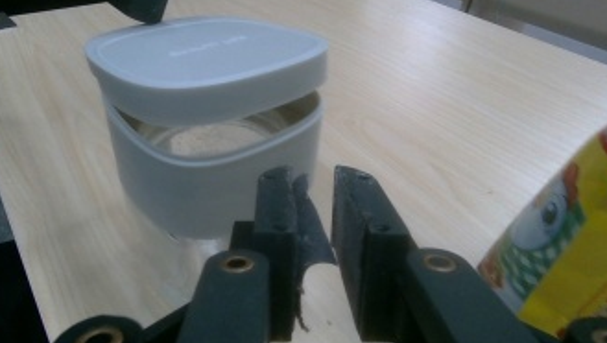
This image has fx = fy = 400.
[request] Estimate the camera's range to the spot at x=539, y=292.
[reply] 158 mm
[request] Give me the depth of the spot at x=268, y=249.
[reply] 69 mm
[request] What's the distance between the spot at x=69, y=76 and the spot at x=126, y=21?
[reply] 134 mm
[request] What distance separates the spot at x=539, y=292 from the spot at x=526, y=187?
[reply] 159 mm
